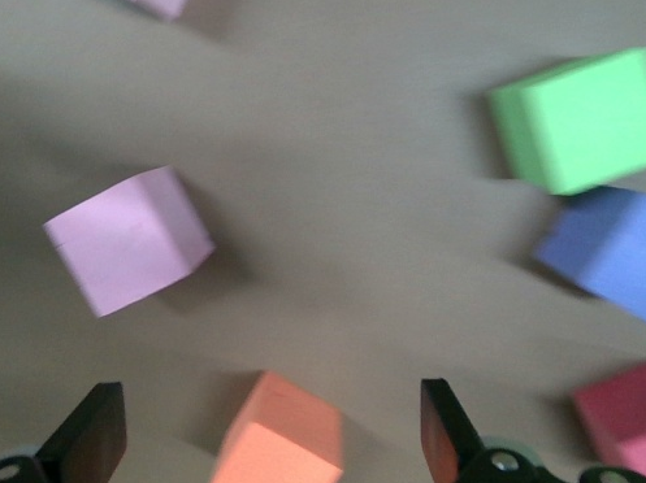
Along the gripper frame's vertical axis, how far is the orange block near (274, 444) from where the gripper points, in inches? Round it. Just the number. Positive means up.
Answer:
-4
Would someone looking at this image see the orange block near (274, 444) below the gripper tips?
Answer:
yes
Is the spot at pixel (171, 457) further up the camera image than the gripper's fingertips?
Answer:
no
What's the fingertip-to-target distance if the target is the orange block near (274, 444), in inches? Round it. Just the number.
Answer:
6
